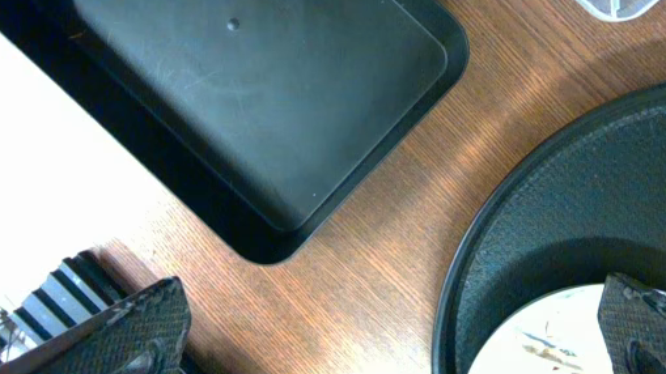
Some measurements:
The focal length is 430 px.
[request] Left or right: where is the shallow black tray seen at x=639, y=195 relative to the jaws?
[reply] right
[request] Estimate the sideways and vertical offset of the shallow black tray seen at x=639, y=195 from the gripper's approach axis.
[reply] right by 156 mm / down by 75 mm
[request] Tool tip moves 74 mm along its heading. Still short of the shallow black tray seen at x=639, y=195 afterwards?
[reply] yes
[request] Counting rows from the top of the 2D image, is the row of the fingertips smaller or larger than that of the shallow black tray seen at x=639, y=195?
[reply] larger
